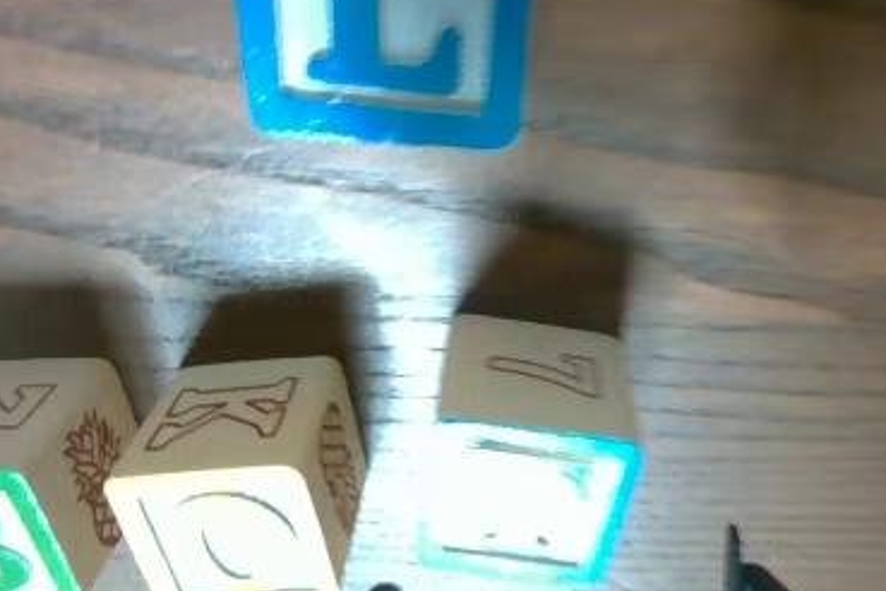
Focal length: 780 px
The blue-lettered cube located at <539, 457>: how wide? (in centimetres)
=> about 3 cm
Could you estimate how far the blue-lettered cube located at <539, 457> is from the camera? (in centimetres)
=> about 11 cm
